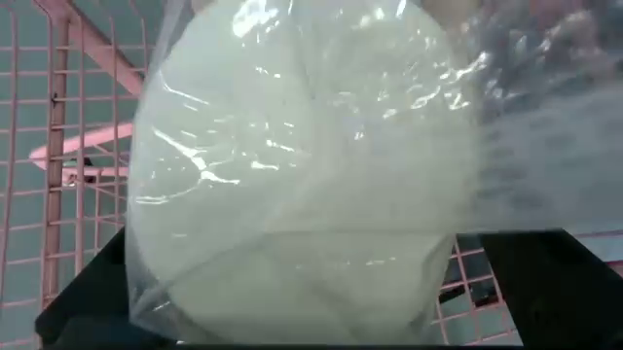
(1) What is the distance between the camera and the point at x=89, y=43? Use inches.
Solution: Roughly 12.8 in.
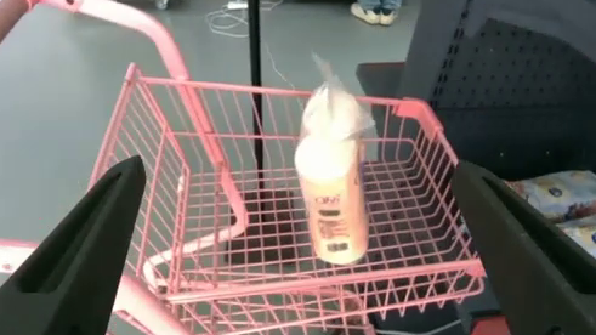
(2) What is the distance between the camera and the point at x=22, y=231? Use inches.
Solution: Roughly 51.1 in.
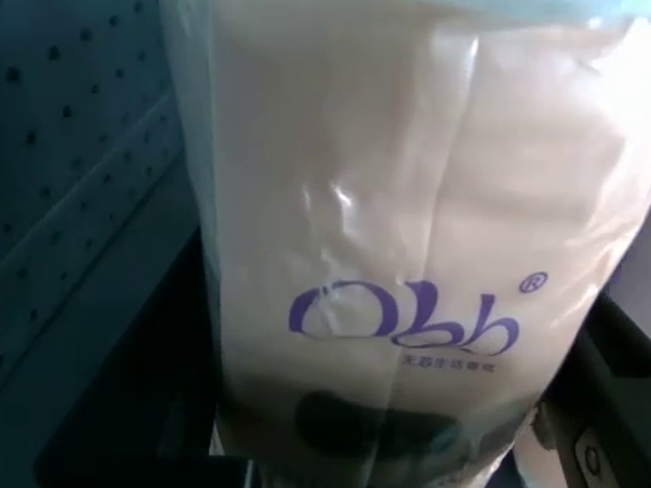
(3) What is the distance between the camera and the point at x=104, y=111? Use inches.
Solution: Roughly 10.9 in.
